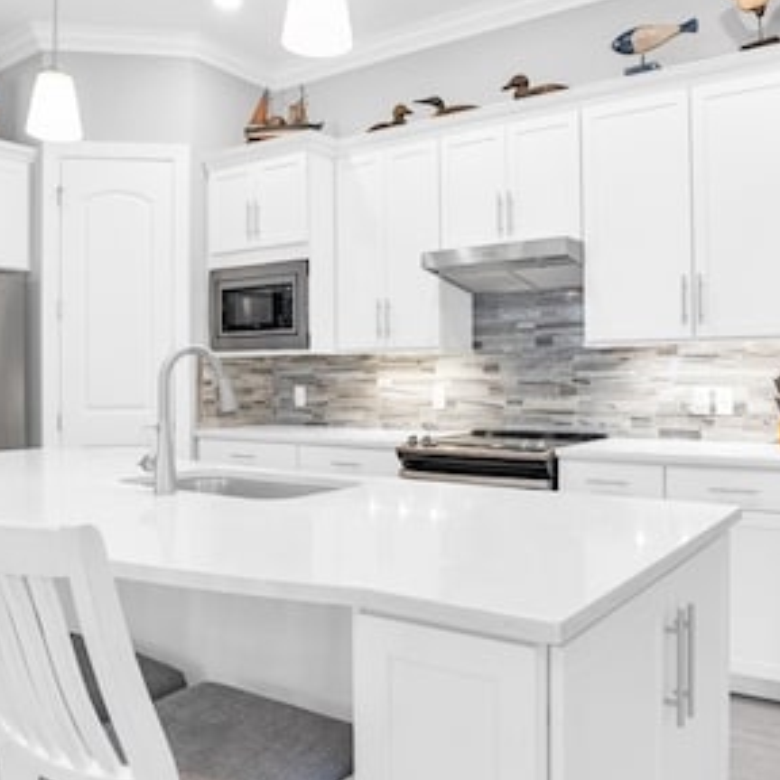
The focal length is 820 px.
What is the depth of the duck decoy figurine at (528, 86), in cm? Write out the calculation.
Opposite edges: (509, 95), (566, 84)
Real span ≈ 27.9 cm
Apparent span = sqrt((566 - 509)^2 + (95 - 84)^2) = 58 px
Distance from the camera = focal length * real span / apparent span = 820 * 27.9 / 58 = 394.4 cm
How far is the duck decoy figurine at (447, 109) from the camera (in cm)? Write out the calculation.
Opposite edges: (413, 102), (476, 107)
Real span ≈ 32.4 cm
Apparent span = sqrt((476 - 413)^2 + (107 - 102)^2) = 63 px
Distance from the camera = focal length * real span / apparent span = 820 * 32.4 / 63 = 421.7 cm
